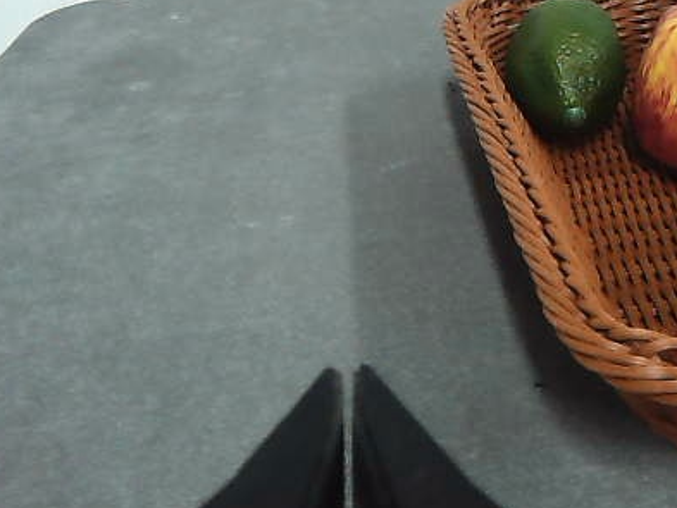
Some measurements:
Find the depth of the wicker basket at (x=560, y=236).
A: 23 cm
B: 36 cm
=> A
The green avocado at (x=564, y=66) or the spot at pixel (x=205, y=88), farther from camera?
A: the green avocado at (x=564, y=66)
B: the spot at pixel (x=205, y=88)
=> B
Tell me how far it is between the wicker basket at (x=560, y=236) and the green avocado at (x=564, y=66).
A: 14 cm
B: 8 cm
=> A
What's the depth to the spot at pixel (x=269, y=49)?
A: 27 cm
B: 55 cm
=> B
Distance from the spot at pixel (x=629, y=507) to the spot at pixel (x=269, y=49)?
A: 41 cm
B: 20 cm
=> A
